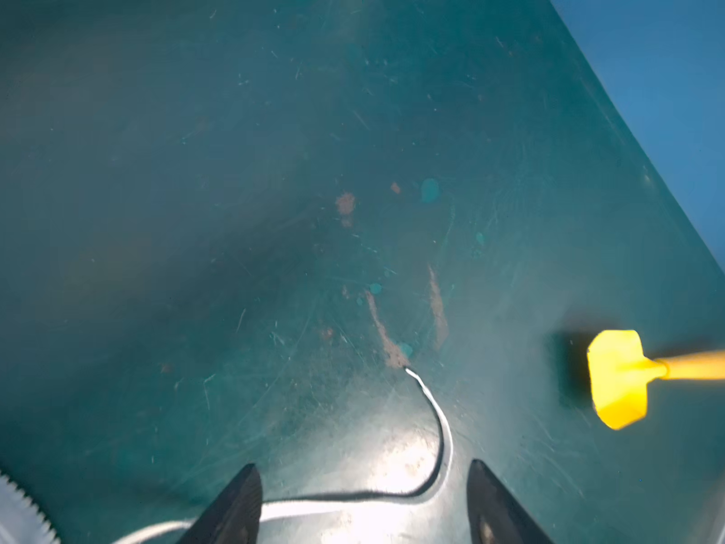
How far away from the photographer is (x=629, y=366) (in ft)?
0.827

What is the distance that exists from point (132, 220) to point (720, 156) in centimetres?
50.2

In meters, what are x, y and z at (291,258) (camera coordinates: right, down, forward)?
(-0.047, -0.007, 0.202)

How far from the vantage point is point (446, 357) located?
0.221 m

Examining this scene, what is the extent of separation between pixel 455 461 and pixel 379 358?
0.296 feet

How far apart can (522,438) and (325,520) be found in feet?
0.515

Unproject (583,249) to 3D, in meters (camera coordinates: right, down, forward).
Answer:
(0.200, -0.018, 0.275)

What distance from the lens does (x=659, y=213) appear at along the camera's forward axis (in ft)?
1.024

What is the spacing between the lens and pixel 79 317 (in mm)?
166

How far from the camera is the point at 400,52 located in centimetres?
25.1

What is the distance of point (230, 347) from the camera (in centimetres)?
18.4

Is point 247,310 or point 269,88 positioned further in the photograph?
point 269,88

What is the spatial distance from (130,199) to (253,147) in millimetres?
78

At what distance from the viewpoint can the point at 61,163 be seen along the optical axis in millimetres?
176

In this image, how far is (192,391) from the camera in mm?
175

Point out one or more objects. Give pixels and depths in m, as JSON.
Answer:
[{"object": "green mat", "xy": [216, 188], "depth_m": 0.197}]

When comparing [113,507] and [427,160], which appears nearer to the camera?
[113,507]

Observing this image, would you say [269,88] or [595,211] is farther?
[595,211]
